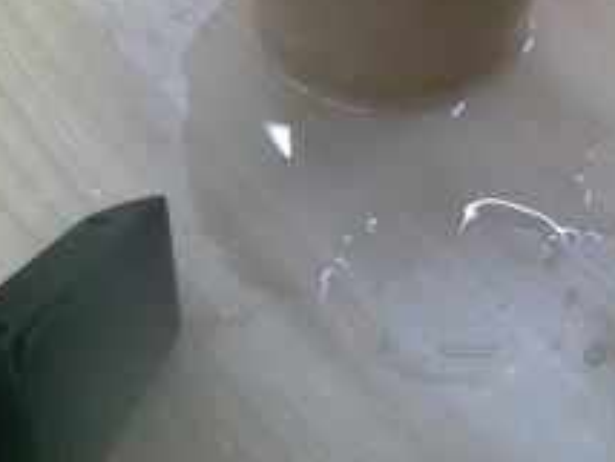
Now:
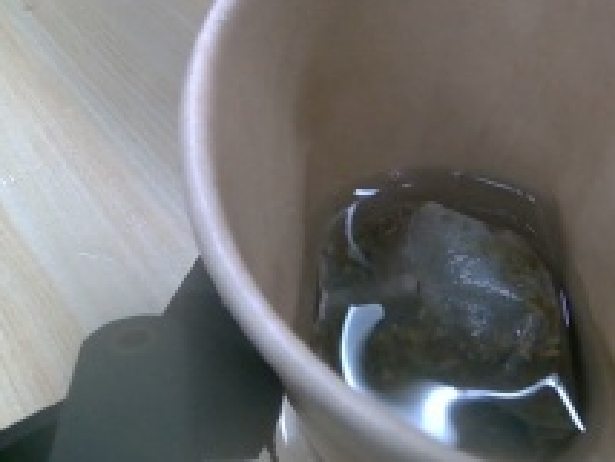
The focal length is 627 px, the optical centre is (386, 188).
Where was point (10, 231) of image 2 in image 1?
out of view
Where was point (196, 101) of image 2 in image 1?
moved
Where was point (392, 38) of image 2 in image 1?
out of view
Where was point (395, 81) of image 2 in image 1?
out of view
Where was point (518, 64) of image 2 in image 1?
out of view
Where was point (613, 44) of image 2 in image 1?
out of view
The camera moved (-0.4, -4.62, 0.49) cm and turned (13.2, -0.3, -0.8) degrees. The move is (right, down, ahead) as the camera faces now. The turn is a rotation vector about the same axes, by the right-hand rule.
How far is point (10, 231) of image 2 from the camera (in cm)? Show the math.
In image 1: out of view, so can't triangulate
Depth ≈ 15.9 cm
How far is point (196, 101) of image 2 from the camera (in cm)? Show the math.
In image 1: it moved, so can't triangulate
Depth ≈ 6.6 cm
